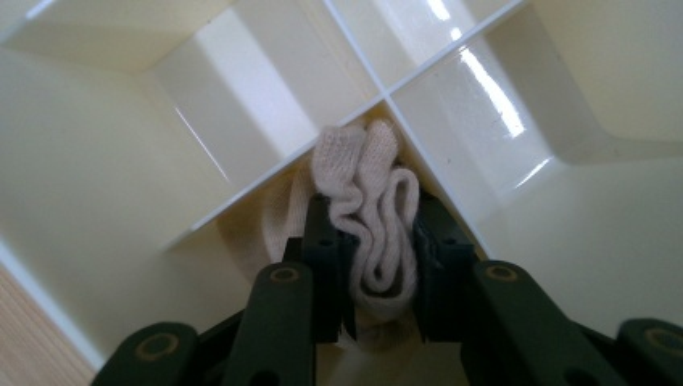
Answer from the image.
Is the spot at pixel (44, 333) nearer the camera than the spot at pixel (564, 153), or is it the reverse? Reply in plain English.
Between the spot at pixel (564, 153) and the spot at pixel (44, 333), the nearer to the camera turns out to be the spot at pixel (564, 153).

